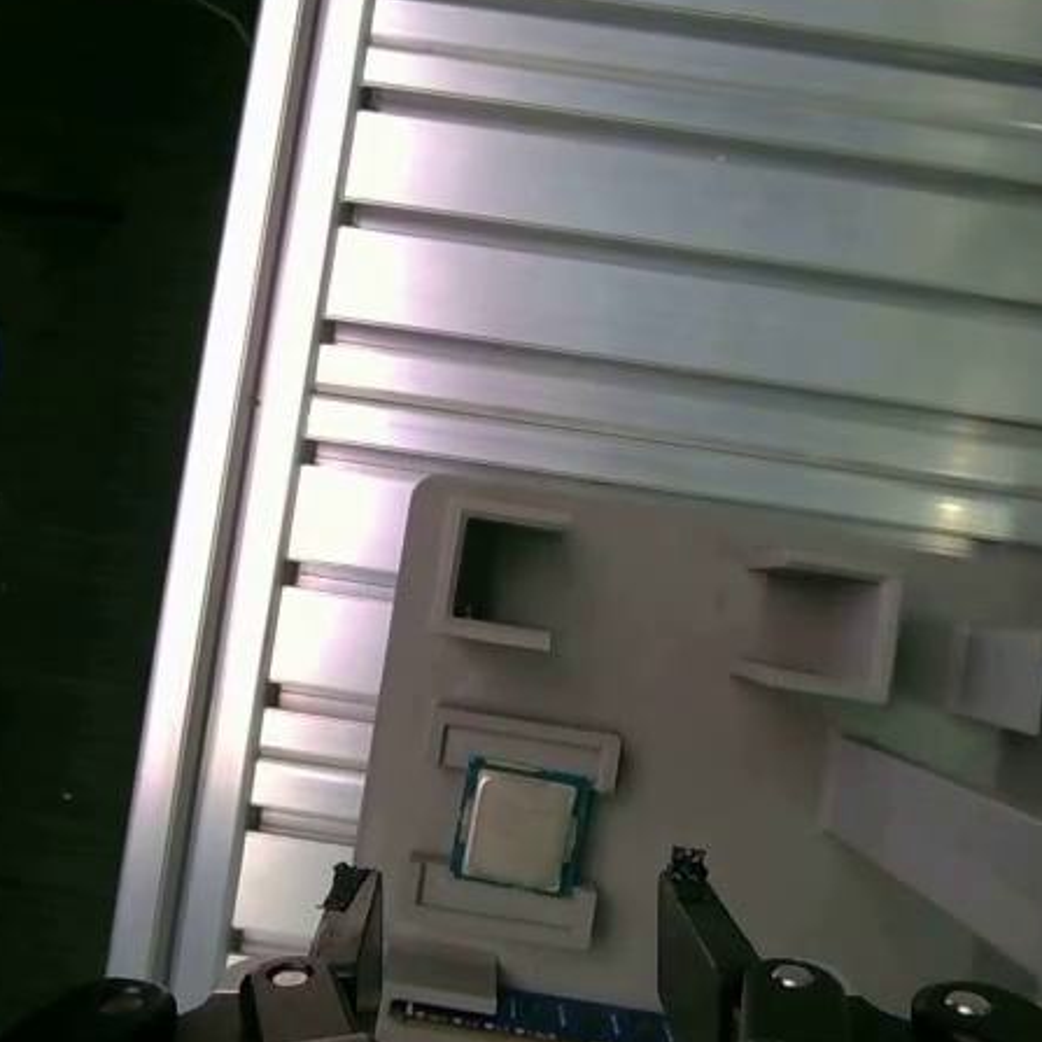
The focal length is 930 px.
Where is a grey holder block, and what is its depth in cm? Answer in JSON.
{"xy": [460, 735], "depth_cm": 28.1}
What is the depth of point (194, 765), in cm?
30.3
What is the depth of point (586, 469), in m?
0.301
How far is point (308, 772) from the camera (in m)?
0.298
